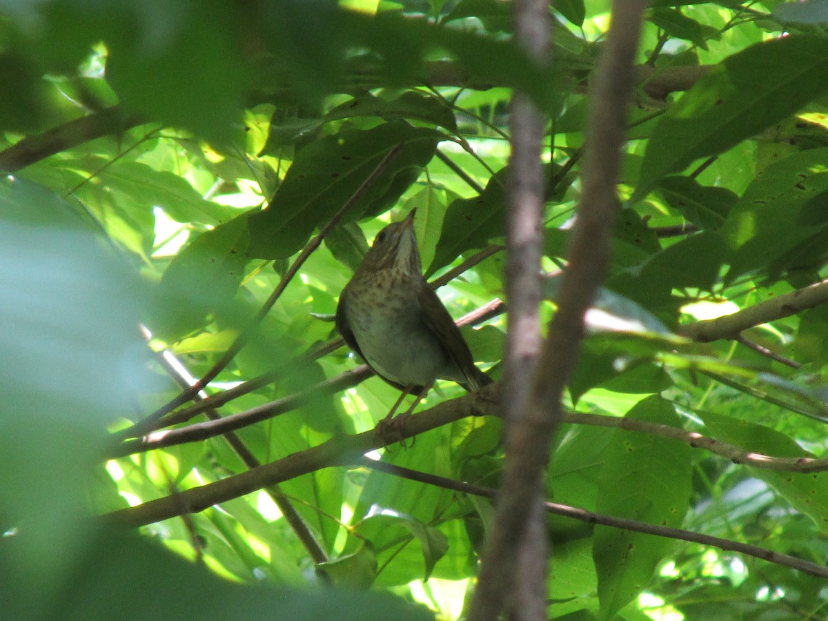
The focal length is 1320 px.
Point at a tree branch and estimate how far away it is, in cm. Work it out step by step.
Position in the image: (268, 407)
Edges: (112, 457), (502, 305)
Apparent size = sqrt((502 - 112)^2 + (457 - 305)^2) = 419 px
Real size ≈ 22.1 cm
Depth = focal length * real size / apparent size = 1320 * 22.1 / 419 = 69.6 cm
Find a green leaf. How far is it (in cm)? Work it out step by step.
Position in the image: (339, 183)
Edges: (251, 237), (430, 129)
Apparent size = sqrt((430 - 251)^2 + (237 - 129)^2) = 209 px
Real size ≈ 10.9 cm
Depth = focal length * real size / apparent size = 1320 * 10.9 / 209 = 68.8 cm
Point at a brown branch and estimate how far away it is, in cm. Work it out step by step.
Position in the image: (303, 463)
Edges: (117, 522), (498, 390)
Apparent size = sqrt((498 - 117)^2 + (522 - 390)^2) = 403 px
Real size ≈ 20.0 cm
Depth = focal length * real size / apparent size = 1320 * 20.0 / 403 = 65.5 cm
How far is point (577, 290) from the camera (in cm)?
37.6
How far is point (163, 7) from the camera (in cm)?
37.7
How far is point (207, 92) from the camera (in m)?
0.38
